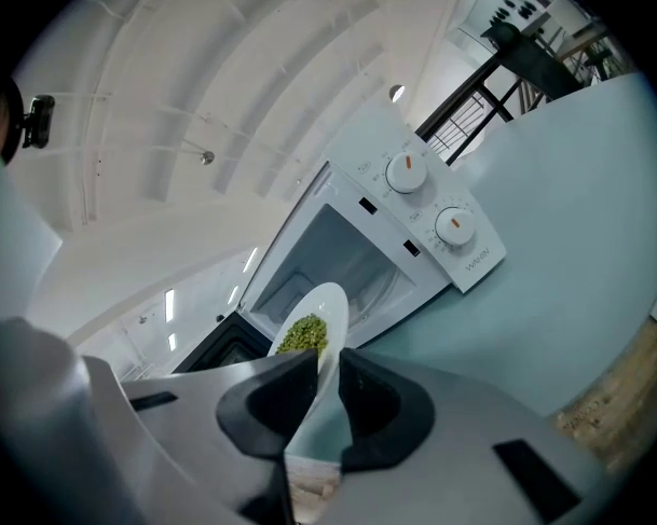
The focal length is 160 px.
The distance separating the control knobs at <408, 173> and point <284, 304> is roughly 0.418 m.
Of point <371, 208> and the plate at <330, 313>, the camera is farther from point <371, 208>.
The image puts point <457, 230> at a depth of 0.140 m.
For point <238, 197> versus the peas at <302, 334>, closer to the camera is the peas at <302, 334>.
